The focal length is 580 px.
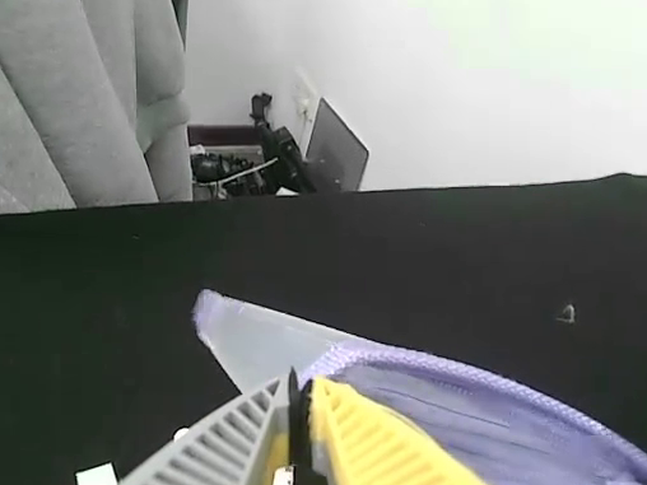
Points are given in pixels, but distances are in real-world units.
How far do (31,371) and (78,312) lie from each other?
0.142 ft

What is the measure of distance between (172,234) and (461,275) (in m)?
0.21

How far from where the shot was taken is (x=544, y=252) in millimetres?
474

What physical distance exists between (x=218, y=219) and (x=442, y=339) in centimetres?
18.1

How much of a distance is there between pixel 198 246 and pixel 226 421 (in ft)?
1.01

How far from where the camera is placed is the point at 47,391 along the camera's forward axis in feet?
1.02

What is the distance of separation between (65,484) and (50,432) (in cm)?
2.9

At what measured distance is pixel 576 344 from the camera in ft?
1.35

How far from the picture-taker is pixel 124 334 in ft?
1.12

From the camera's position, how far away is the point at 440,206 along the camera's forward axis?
0.49 metres

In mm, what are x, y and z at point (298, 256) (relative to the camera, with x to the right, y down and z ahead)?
(-18, 10, 415)

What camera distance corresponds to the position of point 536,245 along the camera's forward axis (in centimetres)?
47.9

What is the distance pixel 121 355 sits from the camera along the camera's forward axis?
333 mm

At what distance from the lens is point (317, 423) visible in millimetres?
115

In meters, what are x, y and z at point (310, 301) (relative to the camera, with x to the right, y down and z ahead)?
(-0.009, 0.039, 0.388)

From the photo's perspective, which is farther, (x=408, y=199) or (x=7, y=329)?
(x=408, y=199)

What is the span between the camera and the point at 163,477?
0.09 metres

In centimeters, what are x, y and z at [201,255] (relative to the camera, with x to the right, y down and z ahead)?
(-8.3, 0.9, 39.8)

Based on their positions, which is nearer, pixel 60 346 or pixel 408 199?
pixel 60 346

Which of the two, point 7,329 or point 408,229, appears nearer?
point 7,329

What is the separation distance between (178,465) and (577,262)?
1.464 feet
